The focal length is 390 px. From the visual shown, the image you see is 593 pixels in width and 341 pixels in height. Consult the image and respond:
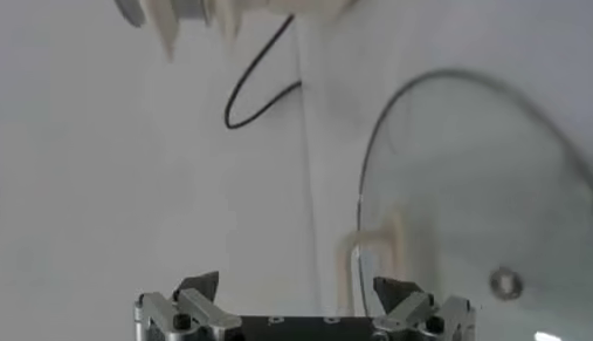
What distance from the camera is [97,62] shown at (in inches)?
23.58

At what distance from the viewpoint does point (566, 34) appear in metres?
0.173

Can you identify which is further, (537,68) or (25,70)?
(25,70)

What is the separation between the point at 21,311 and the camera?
535mm

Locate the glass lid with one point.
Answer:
[484,207]

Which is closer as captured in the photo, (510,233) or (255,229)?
(510,233)

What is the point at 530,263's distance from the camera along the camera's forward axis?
7.29 inches

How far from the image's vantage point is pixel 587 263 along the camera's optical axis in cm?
15.7

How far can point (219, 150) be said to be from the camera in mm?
623

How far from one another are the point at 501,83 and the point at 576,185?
0.221ft

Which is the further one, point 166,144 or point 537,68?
point 166,144

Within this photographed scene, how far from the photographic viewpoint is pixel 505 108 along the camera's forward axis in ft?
0.662

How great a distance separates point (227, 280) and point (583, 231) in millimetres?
516

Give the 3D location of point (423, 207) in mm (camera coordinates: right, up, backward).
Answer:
(91, -27, -280)

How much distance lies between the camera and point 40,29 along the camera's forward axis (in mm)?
587

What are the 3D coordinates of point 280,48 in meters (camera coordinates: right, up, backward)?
(-0.029, 0.208, -0.670)

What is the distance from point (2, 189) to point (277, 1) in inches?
19.94

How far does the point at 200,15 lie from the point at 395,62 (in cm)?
17.0
